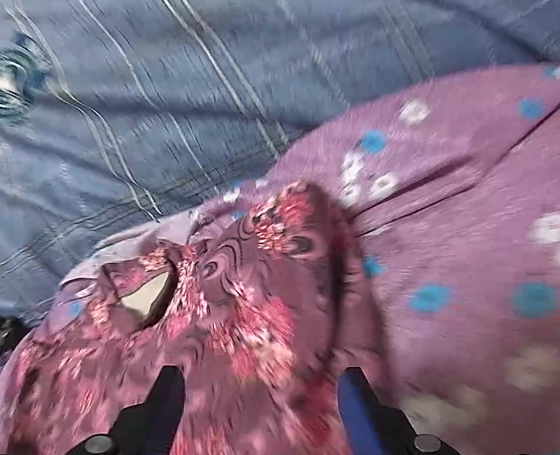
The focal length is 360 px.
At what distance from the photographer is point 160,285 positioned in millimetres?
318

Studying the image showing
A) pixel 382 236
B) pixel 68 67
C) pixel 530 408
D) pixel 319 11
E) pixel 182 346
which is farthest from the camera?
pixel 68 67

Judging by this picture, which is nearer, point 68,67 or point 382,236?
point 382,236

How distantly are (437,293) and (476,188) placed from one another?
87 millimetres

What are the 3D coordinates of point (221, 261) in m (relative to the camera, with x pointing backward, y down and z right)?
(-0.225, 0.021, -0.037)

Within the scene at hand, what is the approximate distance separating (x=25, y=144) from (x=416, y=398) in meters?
0.451

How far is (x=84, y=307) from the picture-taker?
1.202 feet

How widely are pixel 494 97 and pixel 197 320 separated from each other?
0.946 feet

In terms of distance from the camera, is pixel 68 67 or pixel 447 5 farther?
pixel 68 67

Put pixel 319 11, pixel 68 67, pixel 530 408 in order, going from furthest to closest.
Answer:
pixel 68 67, pixel 319 11, pixel 530 408

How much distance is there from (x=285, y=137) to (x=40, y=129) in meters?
0.273

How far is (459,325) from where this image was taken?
0.177 metres

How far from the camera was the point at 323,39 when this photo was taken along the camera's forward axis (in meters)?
0.290

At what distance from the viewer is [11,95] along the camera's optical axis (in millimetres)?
320

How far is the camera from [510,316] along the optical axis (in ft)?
0.533

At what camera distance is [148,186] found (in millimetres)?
357

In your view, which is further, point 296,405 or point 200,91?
point 200,91

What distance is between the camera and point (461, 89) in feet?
0.886

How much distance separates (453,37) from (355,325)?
10.80 inches

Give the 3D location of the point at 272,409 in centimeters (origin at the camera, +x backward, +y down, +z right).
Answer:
(-14.5, 7.9, -0.3)

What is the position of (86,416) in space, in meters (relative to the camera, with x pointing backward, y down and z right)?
(-0.222, 0.142, -0.150)

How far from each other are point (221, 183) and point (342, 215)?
145 mm

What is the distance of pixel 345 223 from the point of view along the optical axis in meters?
0.246
